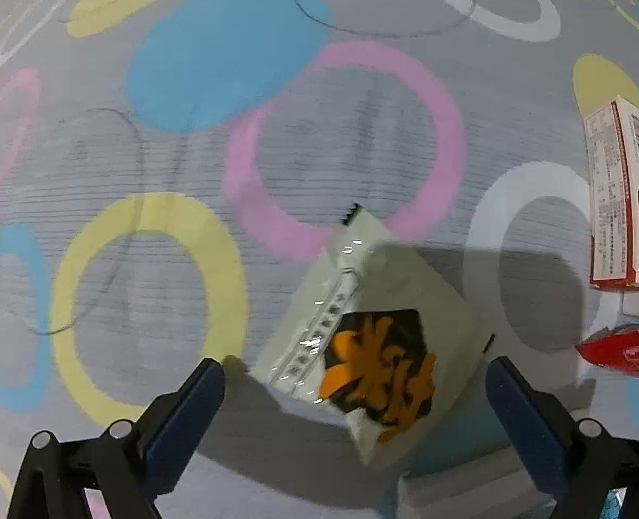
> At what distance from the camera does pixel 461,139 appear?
Roughly 14.5 cm from the viewpoint.
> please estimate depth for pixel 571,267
Maybe 13.8 cm.
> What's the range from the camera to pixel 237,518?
It's about 12.1 cm away.
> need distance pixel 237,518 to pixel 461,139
~22.1 cm
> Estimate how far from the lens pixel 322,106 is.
Estimated at 14.7 cm.
